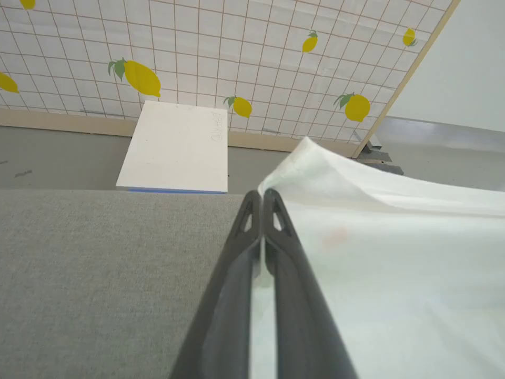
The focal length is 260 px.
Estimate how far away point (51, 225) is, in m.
0.231
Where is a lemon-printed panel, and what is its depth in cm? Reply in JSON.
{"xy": [233, 52], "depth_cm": 62.1}
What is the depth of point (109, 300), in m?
0.194
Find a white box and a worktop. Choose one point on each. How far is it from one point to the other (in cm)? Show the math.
White box: at (175, 147), depth ≈ 61.9 cm
Worktop: at (50, 263), depth ≈ 20.6 cm
Gap across the image ≈ 14.7 cm
Depth gap = 61.9 − 20.6 = 41.3 cm
Total distance = √(gap across the image² + depth gap²) = √(14.7² + 41.3²) = 43.8 cm
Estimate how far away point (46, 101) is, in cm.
67.8
